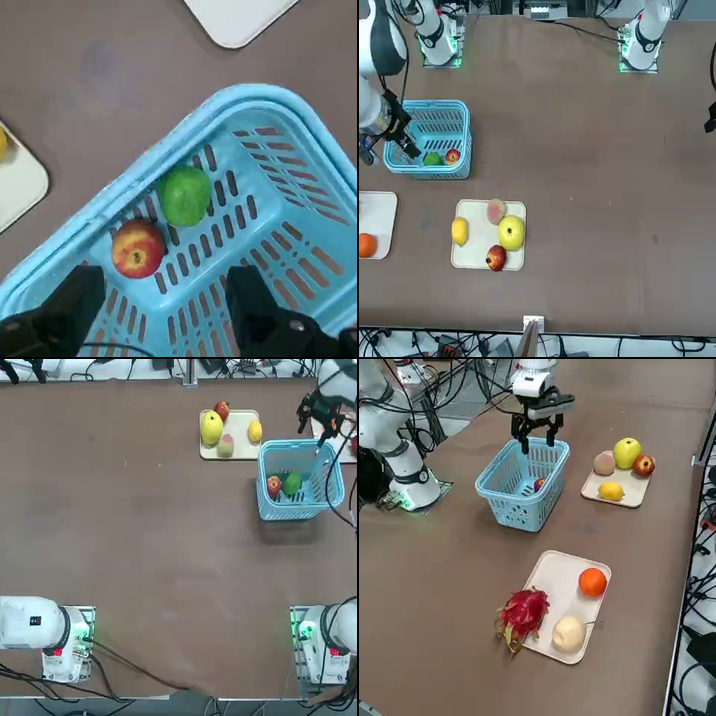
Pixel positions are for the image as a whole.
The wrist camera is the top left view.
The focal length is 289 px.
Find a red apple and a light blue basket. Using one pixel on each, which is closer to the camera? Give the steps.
Red apple: at (138, 249), depth ≈ 35.0 cm
Light blue basket: at (320, 145), depth ≈ 22.6 cm
Depths: 22.6 < 35.0
Closer to the camera: light blue basket
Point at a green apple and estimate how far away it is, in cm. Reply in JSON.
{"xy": [185, 195], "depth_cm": 33.2}
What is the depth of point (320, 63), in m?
0.384
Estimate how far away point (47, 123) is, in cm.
36.9
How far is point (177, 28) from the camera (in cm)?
36.1
